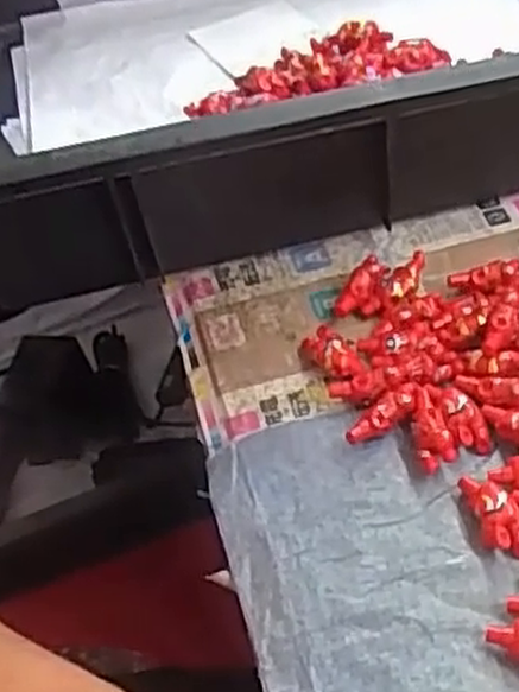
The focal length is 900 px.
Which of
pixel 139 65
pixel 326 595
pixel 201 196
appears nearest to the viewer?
pixel 326 595

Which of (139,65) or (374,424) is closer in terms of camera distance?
(374,424)

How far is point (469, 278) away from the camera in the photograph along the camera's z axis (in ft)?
1.498

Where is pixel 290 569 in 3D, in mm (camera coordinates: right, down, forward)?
(13, 93, 369)

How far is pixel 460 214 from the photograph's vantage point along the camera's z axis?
1.649 feet

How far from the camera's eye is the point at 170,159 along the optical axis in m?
0.428

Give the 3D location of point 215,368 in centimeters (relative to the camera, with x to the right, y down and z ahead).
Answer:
(-2.0, 1.3, 45.5)

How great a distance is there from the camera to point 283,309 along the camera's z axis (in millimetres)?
473

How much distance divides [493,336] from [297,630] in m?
0.162

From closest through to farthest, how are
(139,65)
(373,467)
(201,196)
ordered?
(373,467) < (201,196) < (139,65)

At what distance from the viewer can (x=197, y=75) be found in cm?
63.3

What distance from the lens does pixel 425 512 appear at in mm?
380

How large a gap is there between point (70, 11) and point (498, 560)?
1.645ft

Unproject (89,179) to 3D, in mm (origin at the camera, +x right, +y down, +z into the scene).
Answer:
(-72, -71, 426)

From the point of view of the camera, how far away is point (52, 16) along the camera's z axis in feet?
2.226

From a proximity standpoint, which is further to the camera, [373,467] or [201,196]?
[201,196]

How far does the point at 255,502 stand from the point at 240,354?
0.090 m

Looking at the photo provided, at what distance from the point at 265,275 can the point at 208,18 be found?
251 millimetres

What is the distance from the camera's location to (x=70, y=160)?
1.395ft

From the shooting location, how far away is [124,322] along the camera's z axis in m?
0.850

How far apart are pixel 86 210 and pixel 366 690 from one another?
25.1cm

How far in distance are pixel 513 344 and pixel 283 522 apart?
13.6 cm
